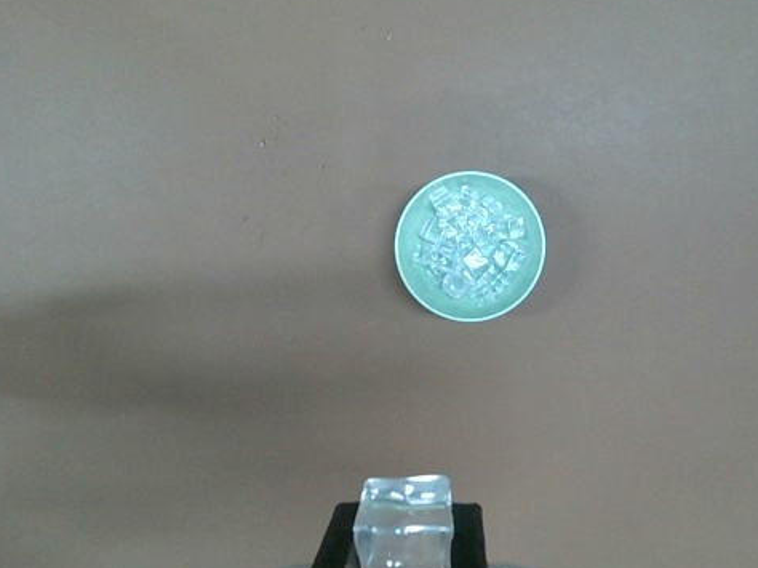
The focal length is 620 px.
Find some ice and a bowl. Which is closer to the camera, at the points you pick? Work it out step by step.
Ice: pixel (403, 528), depth: about 13.9 cm
Bowl: pixel (464, 309), depth: about 57.8 cm
Compare the depths: 13.9 < 57.8
Closer: ice
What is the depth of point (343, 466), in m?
0.657
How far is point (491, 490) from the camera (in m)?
0.655
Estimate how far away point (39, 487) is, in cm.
68.1
